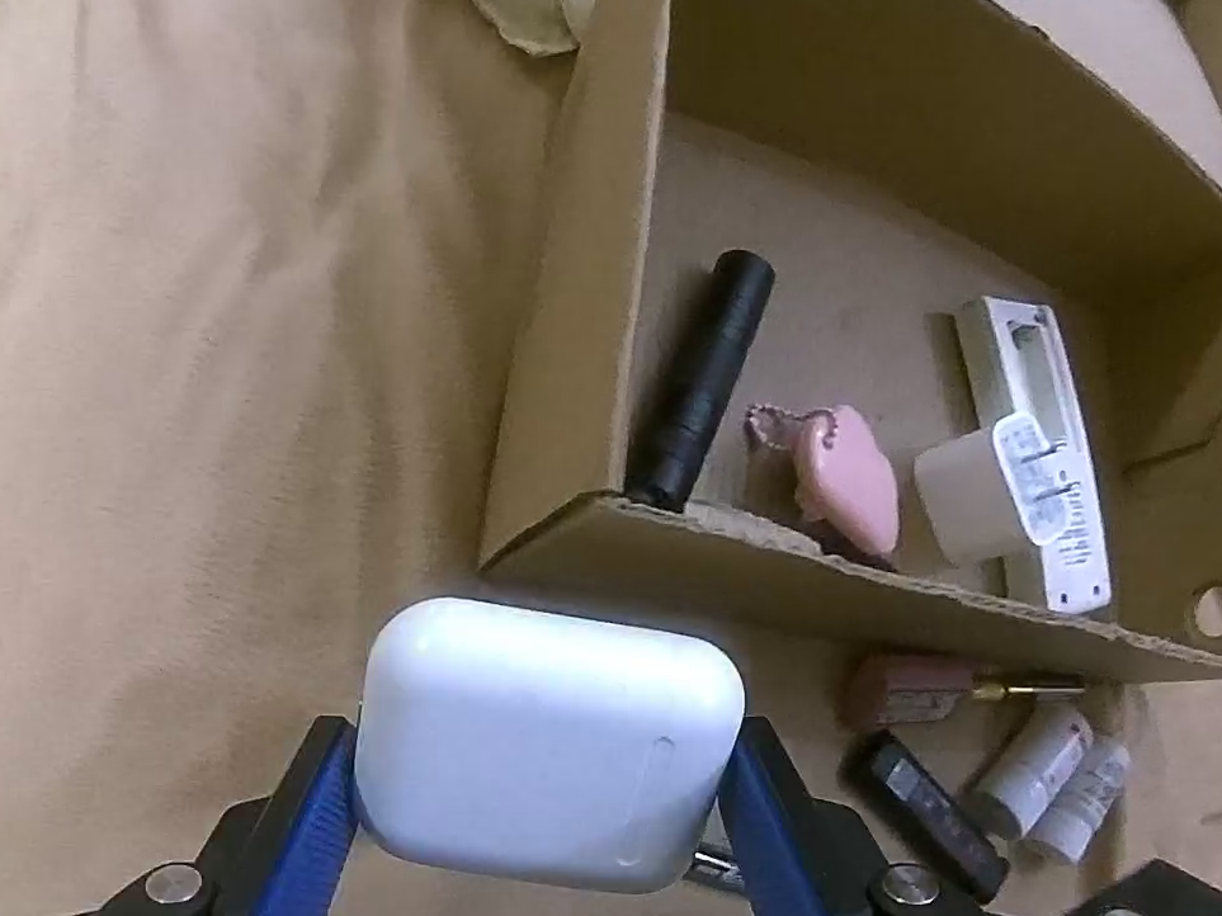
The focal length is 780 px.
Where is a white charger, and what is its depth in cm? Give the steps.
Location: (532, 747)
Edge pixels: (359, 718), (720, 776)
Apparent span = √((720 − 359)² + (776 − 718)²) = 366 px
Actual span ≈ 5.1 cm
Distance = focal length × actual span / apparent span = 780 × 5.1 / 366 = 10.9 cm
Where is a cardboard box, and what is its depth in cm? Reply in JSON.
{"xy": [905, 43], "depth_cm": 19.2}
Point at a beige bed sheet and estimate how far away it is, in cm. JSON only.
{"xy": [207, 306], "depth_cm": 19.6}
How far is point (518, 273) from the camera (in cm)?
22.1
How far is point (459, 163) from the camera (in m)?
0.224
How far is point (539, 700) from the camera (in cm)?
10.1
